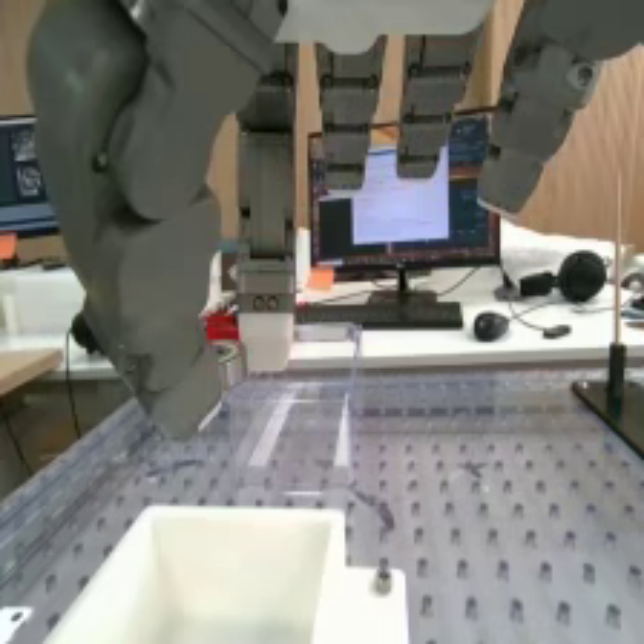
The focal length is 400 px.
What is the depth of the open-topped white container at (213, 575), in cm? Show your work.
Physical size: about 15.6 cm
Opposite edges: (96, 575), (403, 575)
Size in pixels = 403 - 96 = 307 px
Depth = focal length * physical size / size in pixels = 400 * 15.6 / 307 = 20.3 cm
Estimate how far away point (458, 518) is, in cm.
27.6
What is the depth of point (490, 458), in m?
0.337
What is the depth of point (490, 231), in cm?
104.6
